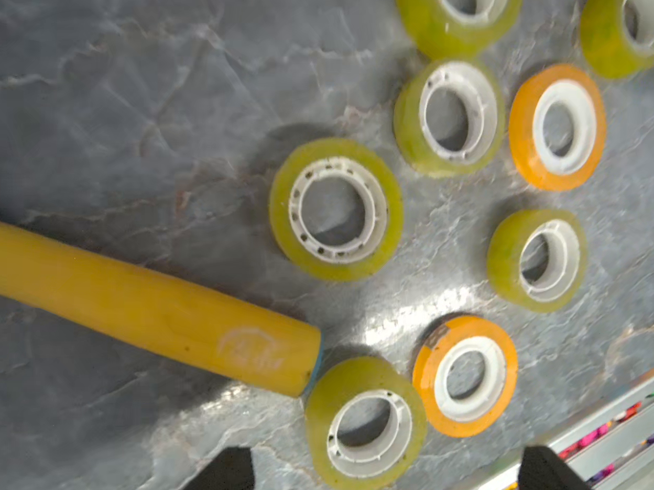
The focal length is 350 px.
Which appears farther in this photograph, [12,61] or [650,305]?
[650,305]

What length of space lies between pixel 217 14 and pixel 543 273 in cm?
17.6

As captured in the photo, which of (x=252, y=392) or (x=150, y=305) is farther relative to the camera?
(x=252, y=392)

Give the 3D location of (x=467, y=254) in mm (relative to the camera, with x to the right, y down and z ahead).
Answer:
(67, 4, 159)

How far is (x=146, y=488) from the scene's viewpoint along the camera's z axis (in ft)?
0.460

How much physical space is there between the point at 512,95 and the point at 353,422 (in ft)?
0.521

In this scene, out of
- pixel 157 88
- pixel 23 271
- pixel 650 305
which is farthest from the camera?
pixel 650 305

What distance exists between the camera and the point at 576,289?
15.4 cm

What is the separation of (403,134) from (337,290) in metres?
0.065

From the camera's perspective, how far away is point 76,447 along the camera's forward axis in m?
0.135

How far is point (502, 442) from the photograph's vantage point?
0.566ft

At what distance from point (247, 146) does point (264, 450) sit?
114mm

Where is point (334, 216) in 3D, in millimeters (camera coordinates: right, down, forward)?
(4, -11, 145)

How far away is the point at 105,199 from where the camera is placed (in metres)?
0.130

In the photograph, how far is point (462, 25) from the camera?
132 millimetres

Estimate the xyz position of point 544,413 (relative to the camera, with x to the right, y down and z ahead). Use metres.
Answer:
(0.121, 0.088, 0.177)

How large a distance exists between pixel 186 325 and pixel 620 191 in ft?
0.717

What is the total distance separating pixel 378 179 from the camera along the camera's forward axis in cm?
12.9

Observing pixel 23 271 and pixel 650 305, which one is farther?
pixel 650 305

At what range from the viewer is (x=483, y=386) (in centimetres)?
16.3

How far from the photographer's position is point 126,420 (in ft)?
0.449

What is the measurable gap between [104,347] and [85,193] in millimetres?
49

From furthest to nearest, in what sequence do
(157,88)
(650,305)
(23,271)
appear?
(650,305) → (157,88) → (23,271)
